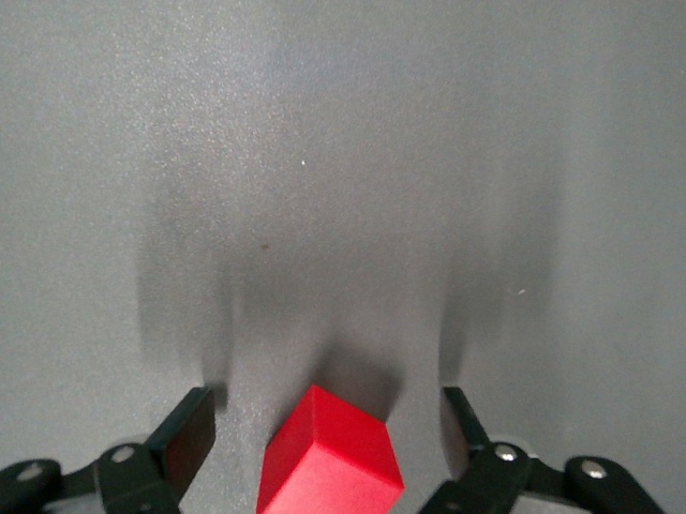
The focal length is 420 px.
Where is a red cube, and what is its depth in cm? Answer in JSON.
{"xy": [331, 455], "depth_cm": 12.0}
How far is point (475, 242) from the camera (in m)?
0.16
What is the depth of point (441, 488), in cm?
8.6
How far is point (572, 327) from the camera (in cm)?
16.5
